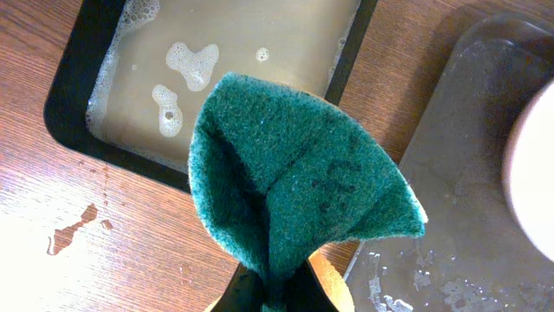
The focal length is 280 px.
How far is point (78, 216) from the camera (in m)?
0.23
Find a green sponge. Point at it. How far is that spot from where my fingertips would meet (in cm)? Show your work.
Where the fingertips would meet: pixel (274, 256), depth ≈ 9.5 cm
Green sponge: pixel (299, 185), depth ≈ 7.9 cm
Ahead = object depth - fingertip depth = 7.9 - 9.5 = -1.6 cm
Right of the fingertips ≈ 0.7 cm
Down from the fingertips ≈ -2.6 cm
Distance = sqrt(ahead^2 + right^2 + down^2) = sqrt((-1.6)^2 + 0.7^2 + (-2.6)^2) = 3.1 cm
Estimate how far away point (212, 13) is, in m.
0.23
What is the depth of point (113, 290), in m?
0.23
